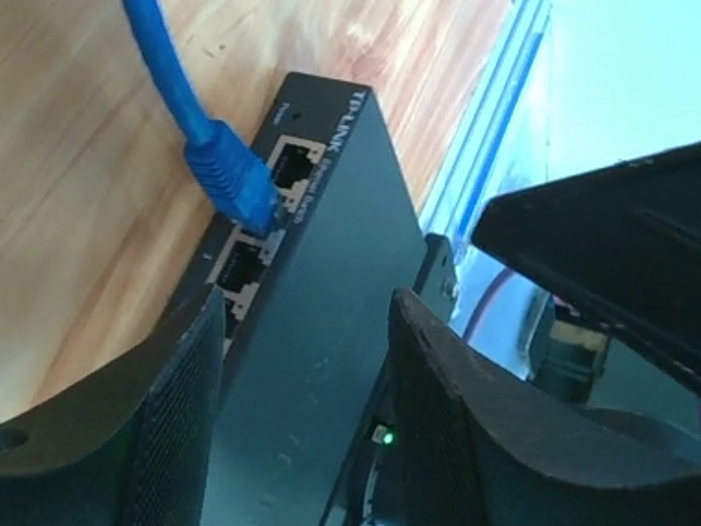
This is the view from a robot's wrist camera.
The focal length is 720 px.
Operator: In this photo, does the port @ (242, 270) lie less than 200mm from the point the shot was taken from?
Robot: Yep
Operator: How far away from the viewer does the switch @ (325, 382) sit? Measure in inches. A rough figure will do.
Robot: Around 9in
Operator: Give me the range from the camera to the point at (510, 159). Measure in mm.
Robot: Around 474mm
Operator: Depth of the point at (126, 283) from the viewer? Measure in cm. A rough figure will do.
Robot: Around 16cm
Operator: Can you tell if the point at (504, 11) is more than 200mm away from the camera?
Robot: Yep
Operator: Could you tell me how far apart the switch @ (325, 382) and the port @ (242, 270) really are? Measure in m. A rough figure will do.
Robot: Around 0.06m
